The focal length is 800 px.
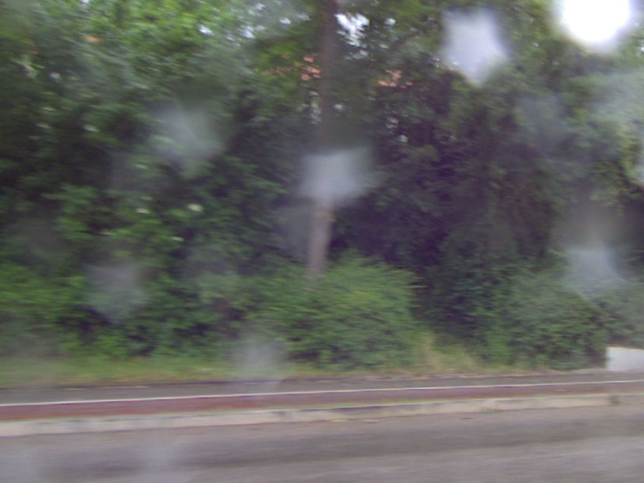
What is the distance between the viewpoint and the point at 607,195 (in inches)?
546

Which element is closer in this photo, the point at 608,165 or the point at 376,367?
the point at 376,367

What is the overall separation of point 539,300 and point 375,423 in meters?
6.45

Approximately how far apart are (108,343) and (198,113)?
167 inches

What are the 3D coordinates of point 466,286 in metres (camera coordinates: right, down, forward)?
(2.87, 0.86, 15.81)

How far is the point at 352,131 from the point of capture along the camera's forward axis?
682 inches

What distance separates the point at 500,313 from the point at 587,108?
3.86m

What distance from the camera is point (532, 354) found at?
549 inches

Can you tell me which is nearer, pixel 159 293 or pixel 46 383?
pixel 46 383

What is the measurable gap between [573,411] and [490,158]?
663 cm

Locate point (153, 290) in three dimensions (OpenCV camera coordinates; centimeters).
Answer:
(-282, 80, 1361)

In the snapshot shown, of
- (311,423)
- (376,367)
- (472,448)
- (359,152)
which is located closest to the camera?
(311,423)

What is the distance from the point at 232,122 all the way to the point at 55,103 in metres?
3.18

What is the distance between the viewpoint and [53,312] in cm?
1337

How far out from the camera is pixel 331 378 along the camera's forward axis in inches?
465

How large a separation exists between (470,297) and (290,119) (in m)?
5.24

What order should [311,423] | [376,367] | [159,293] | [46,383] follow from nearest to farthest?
1. [311,423]
2. [46,383]
3. [376,367]
4. [159,293]

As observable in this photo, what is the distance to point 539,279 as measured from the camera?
14.5 m

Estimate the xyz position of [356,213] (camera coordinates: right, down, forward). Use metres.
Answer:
(0.75, -0.57, 17.41)

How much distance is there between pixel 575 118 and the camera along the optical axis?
43.9 ft

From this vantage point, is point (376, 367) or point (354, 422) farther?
point (376, 367)

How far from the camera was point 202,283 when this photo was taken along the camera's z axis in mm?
13779

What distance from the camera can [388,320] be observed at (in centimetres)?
1311
